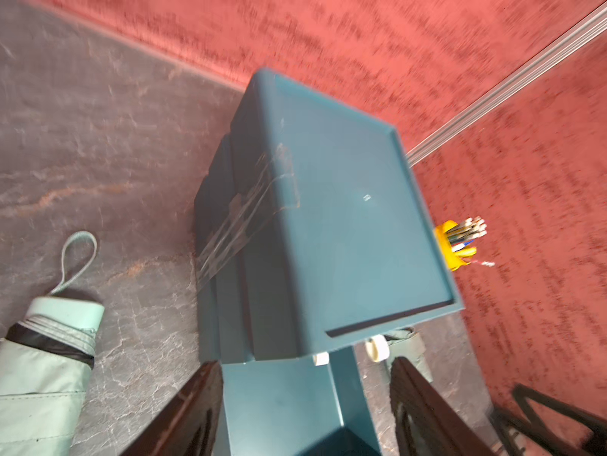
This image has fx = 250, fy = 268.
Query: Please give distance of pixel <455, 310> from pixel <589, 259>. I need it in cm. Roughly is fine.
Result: 55 centimeters
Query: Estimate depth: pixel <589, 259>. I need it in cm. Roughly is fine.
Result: 53 centimeters
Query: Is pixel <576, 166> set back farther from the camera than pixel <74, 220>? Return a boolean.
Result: true
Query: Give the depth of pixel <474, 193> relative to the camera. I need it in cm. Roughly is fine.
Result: 72 centimeters
